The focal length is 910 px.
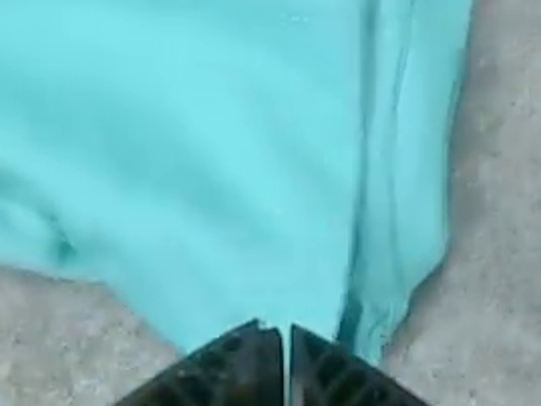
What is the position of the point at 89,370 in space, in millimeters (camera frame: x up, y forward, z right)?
(-39, 212, -41)

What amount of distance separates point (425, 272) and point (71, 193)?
78mm

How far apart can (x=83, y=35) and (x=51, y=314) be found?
0.063 meters

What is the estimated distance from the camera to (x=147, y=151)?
19.4cm

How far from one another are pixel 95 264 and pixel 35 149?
2.7 cm

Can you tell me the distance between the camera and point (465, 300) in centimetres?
21.0

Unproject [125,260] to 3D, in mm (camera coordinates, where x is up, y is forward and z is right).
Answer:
(-12, 196, -31)

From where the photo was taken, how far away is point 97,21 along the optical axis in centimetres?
19.3

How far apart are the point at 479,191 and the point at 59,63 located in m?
0.095

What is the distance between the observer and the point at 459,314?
21.1 centimetres

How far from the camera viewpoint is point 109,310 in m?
0.210

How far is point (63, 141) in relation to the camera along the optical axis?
194 mm

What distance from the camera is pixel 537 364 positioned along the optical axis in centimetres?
21.3

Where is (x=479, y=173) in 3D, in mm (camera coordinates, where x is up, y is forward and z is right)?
(7, 205, 48)

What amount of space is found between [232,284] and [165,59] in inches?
1.92

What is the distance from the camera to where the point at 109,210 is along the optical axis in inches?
7.65

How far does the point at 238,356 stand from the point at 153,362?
0.304 ft

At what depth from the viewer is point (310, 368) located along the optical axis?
0.124m
